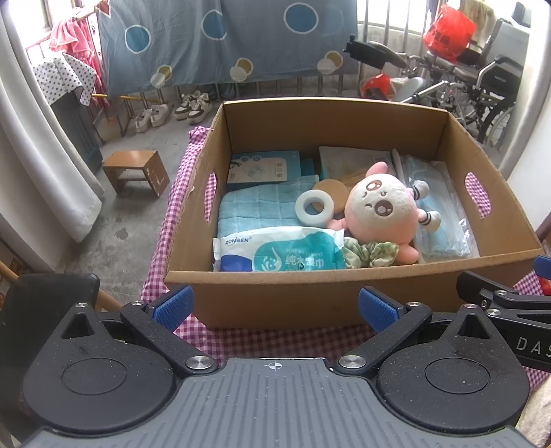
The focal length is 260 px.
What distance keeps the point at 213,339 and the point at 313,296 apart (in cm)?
13.4

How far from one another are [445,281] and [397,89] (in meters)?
1.419

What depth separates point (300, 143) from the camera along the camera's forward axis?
0.388 metres

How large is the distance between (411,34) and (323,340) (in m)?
1.886

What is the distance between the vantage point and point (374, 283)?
17.1 centimetres

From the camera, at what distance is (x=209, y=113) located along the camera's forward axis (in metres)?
1.500

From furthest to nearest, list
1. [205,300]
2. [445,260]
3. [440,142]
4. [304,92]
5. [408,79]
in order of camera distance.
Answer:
[304,92], [408,79], [440,142], [445,260], [205,300]

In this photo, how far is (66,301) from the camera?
33.4 centimetres

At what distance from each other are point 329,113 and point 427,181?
0.184 metres

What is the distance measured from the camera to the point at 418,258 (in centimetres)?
26.3

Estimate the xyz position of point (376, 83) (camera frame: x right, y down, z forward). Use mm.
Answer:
(544, -790, 1182)

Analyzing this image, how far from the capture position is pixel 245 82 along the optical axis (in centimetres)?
151.5

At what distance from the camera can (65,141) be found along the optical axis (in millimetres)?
768

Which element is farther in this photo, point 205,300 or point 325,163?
point 325,163

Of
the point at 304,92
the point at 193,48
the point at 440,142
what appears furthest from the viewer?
the point at 304,92

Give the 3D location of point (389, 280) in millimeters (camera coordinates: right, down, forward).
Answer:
(79, 37, 168)

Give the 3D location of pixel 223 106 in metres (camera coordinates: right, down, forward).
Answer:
(-0.078, -0.176, 0.340)

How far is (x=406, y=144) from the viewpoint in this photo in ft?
1.242

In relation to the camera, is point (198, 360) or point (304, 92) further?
point (304, 92)

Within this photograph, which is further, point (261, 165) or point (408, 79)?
point (408, 79)

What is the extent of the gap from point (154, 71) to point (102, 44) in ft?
1.579

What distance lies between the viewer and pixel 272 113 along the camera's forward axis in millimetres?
351

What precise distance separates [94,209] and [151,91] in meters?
1.068
